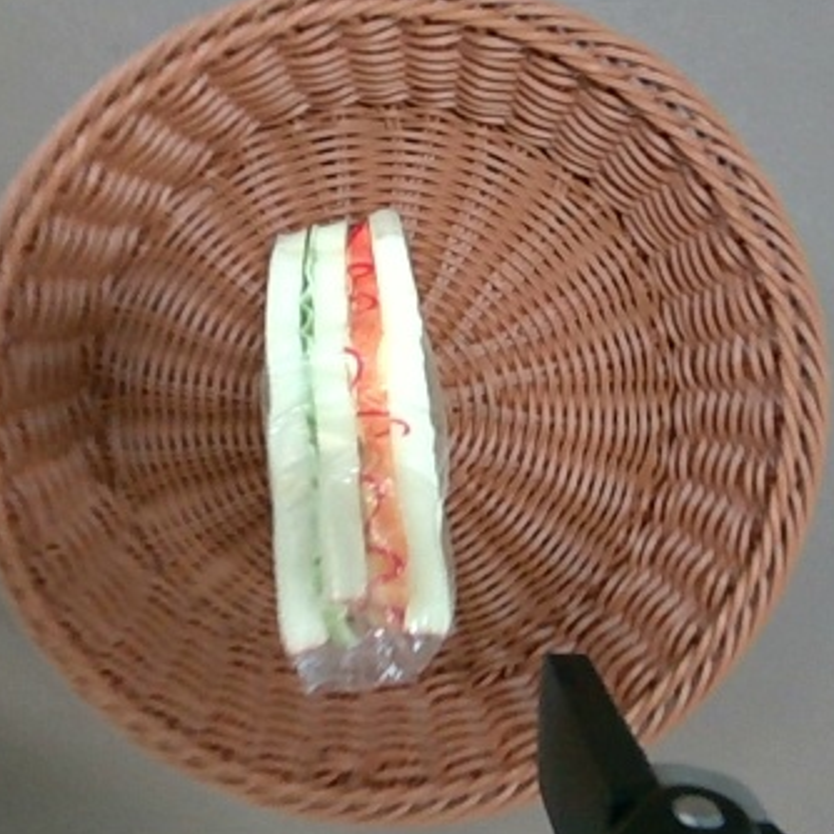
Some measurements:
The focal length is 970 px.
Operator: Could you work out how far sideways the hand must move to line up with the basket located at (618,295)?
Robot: 11.7 centimetres to the right or so.
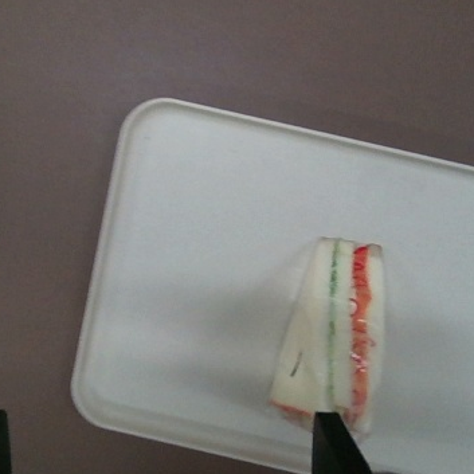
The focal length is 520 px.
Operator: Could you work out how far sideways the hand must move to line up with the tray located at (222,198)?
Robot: 2.8 centimetres to the right or so.
